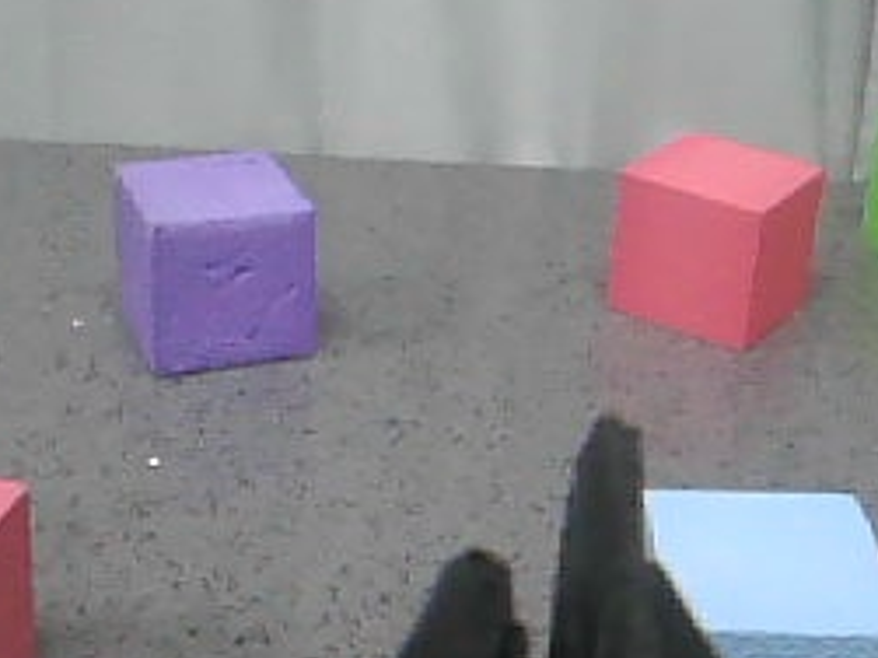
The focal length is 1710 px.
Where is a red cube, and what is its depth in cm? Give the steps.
Location: (715, 246)
Opposite edges: (617, 227), (814, 255)
Apparent size = √((814 - 617)² + (255 - 227)²) = 199 px
Real size ≈ 8.1 cm
Distance = focal length × real size / apparent size = 1710 × 8.1 / 199 = 69.6 cm
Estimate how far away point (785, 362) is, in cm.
65.8
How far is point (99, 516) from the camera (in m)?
0.531
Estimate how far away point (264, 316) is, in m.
0.616
